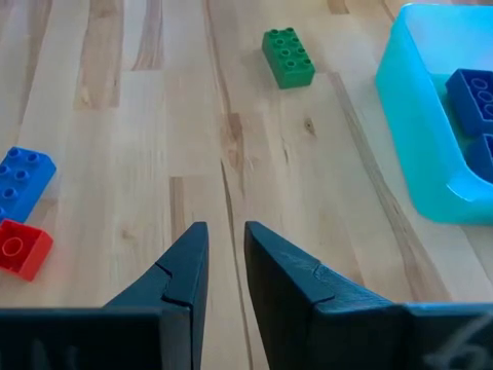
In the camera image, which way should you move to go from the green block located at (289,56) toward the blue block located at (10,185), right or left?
Left.

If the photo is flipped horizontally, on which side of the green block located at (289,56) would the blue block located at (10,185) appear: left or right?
Right.

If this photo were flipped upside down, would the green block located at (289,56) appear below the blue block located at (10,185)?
Yes.

